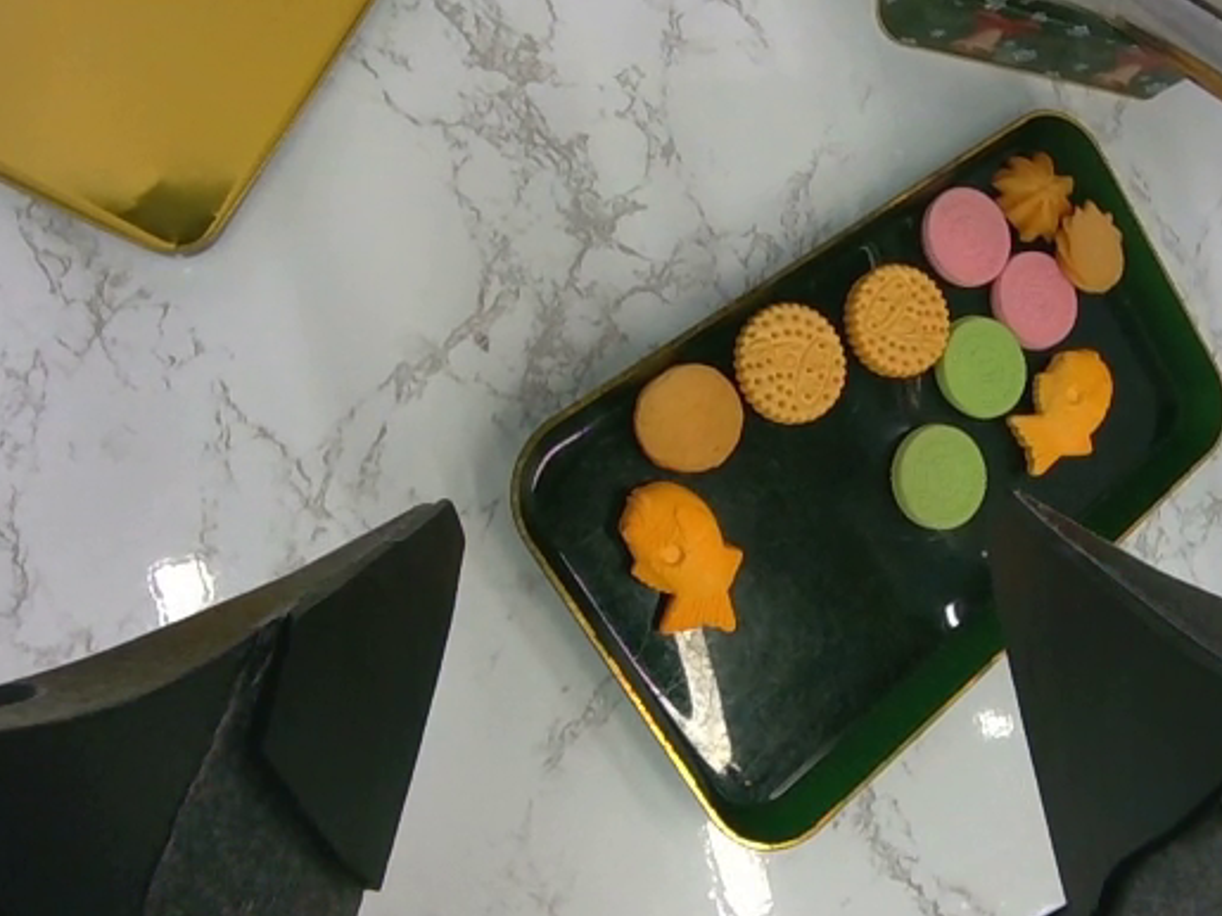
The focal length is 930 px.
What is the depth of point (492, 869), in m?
0.322
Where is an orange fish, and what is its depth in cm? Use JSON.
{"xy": [682, 558], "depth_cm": 33.8}
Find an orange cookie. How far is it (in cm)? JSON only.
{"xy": [898, 309], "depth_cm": 38.8}
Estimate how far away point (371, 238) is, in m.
0.328
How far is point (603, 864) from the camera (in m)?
0.337
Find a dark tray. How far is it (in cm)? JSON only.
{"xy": [867, 622], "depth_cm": 38.2}
